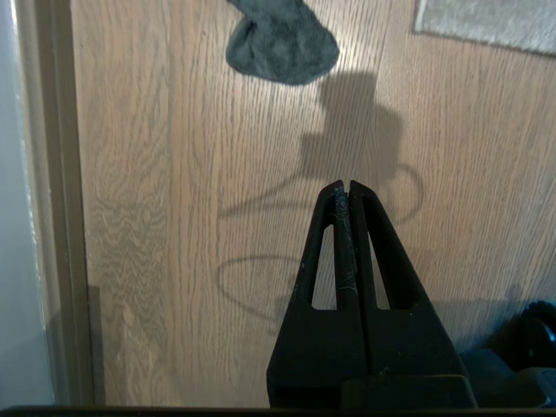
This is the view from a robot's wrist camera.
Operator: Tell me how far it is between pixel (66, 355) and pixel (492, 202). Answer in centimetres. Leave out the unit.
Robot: 65.0
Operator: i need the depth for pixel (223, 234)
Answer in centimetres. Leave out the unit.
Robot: 55.1
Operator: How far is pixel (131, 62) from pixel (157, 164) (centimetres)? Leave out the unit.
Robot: 12.9
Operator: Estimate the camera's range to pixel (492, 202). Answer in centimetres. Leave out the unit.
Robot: 48.9
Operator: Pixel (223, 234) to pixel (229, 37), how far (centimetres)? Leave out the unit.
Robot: 25.8
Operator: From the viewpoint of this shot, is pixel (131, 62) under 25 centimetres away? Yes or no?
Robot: no
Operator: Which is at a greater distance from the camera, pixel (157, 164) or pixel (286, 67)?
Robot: pixel (157, 164)
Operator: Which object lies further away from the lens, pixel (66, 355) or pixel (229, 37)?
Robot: pixel (66, 355)
